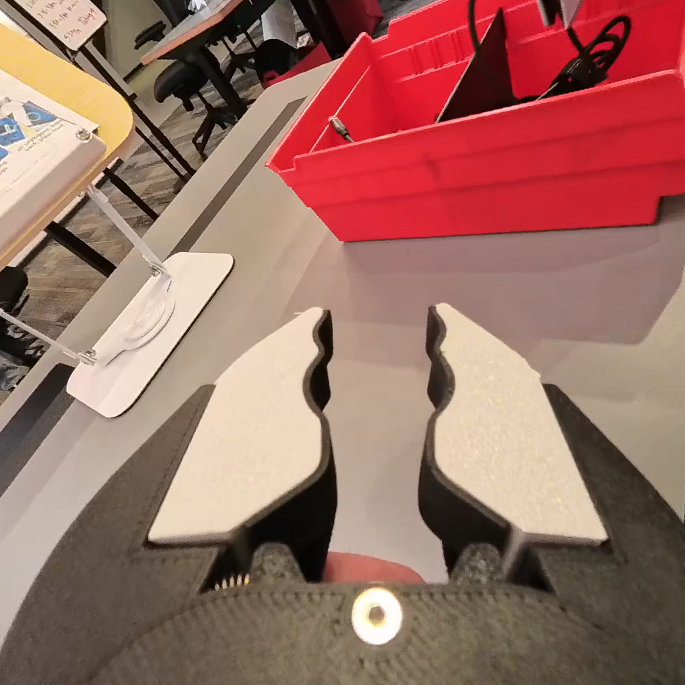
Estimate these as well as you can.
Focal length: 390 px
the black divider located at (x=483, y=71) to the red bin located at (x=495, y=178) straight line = 13 centimeters.
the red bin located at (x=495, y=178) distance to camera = 25 centimeters.
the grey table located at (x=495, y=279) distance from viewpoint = 28 centimeters.
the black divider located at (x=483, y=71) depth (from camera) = 32 centimeters.
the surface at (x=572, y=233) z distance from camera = 27 centimeters.
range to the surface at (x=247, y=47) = 501 centimeters.
